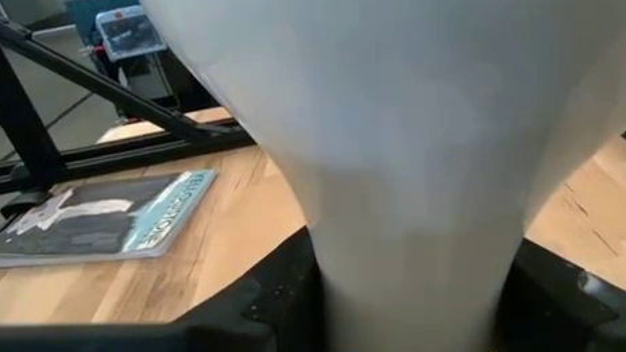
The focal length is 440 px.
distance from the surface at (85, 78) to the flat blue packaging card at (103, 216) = 171 millimetres
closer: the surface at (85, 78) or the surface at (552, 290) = the surface at (552, 290)
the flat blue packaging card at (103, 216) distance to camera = 509 millimetres
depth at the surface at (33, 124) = 590 millimetres
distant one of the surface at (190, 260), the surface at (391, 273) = the surface at (190, 260)
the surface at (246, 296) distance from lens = 67 millimetres
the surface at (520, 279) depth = 74 millimetres
